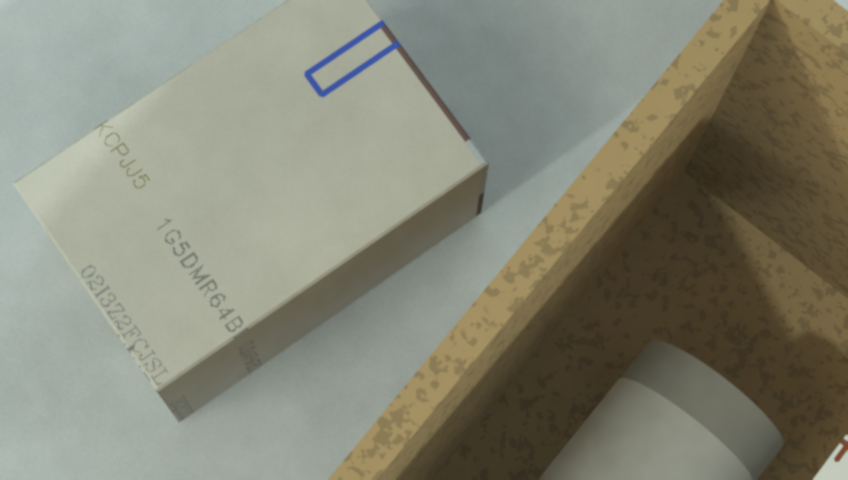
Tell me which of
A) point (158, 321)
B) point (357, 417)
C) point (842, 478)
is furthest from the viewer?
point (357, 417)

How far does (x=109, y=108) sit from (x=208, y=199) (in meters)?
0.087

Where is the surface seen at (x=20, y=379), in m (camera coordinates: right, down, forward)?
(-0.127, 0.044, 0.668)

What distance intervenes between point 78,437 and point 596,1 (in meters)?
0.219

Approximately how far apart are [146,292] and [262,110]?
63 mm

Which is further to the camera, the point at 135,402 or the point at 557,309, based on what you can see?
the point at 135,402

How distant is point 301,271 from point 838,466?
188 millimetres

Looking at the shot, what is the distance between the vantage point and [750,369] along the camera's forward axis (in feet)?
2.191

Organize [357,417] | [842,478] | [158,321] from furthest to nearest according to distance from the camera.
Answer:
[357,417], [158,321], [842,478]

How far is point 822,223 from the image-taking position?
2.070ft

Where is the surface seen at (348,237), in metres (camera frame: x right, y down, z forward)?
(-0.022, -0.001, 0.614)

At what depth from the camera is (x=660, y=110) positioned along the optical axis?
51.2cm

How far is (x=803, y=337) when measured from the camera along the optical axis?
67.0 centimetres

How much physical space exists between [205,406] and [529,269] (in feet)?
0.634

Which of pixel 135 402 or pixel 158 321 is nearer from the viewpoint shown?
pixel 158 321

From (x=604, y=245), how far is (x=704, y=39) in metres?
0.102

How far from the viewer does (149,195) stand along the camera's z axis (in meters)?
0.616

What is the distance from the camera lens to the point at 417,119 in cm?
62.2

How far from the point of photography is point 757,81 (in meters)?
0.573

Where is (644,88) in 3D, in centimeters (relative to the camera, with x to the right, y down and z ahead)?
(7.2, -4.9, 69.1)

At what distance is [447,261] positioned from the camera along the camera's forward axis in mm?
678

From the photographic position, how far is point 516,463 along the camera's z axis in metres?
0.660

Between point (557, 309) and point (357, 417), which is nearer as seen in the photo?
point (557, 309)
